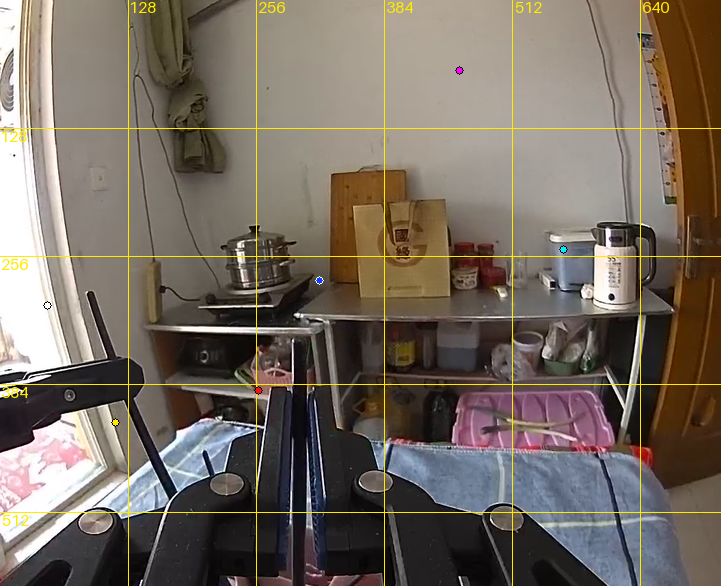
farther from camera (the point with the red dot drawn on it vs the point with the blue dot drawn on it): The point with the blue dot drawn on it.
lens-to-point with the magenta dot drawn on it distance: 1.42 m.
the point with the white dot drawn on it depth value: 1.18 m.
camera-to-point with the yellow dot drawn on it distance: 1.32 m.
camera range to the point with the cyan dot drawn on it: 1.29 m.
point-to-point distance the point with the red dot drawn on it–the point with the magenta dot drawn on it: 1.41 m.
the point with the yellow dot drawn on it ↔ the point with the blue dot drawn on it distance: 1.00 m.
